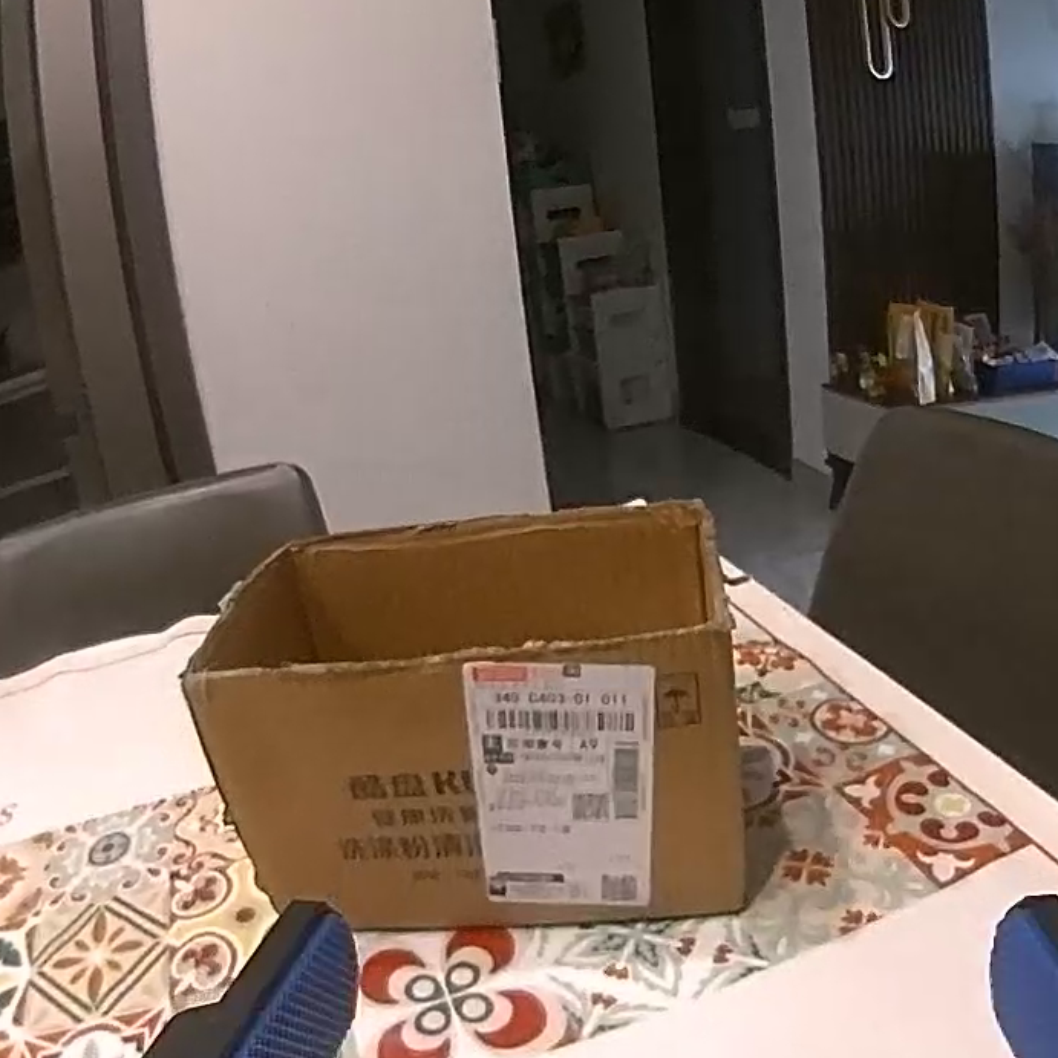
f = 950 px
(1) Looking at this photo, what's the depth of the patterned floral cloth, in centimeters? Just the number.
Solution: 39.7
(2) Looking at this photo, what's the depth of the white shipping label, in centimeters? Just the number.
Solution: 36.9
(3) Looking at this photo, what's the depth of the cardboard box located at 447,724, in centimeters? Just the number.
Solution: 36.5
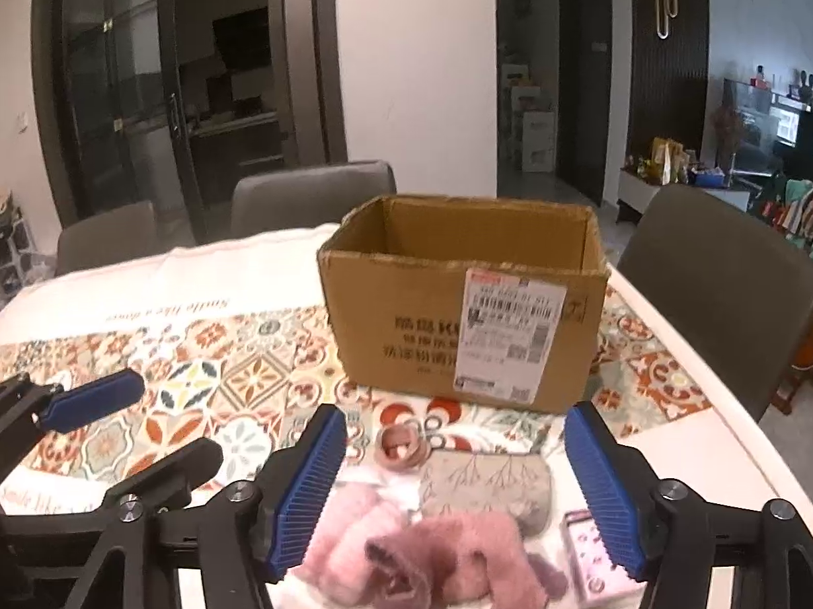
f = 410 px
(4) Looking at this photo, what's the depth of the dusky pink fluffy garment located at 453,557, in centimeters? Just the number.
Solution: 21.3
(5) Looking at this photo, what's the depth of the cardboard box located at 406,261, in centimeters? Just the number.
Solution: 29.9
